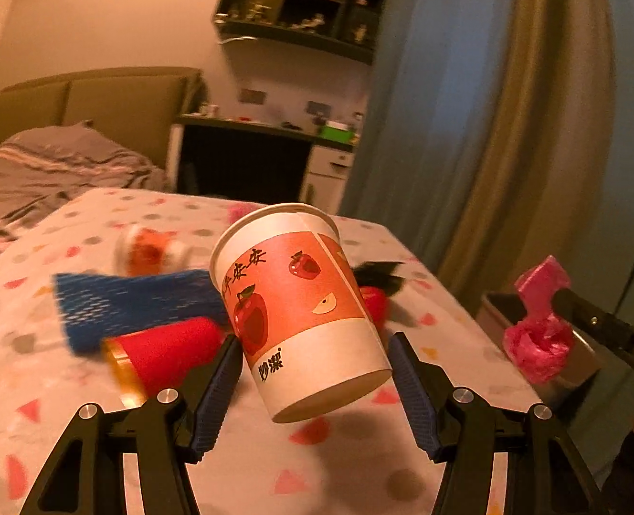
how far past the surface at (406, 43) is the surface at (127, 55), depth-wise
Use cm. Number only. 32.0
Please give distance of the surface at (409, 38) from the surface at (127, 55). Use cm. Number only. 177.3
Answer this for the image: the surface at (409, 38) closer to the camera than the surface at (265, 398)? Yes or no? no
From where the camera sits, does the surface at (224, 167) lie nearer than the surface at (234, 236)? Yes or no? no
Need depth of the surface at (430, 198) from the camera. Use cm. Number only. 80.2
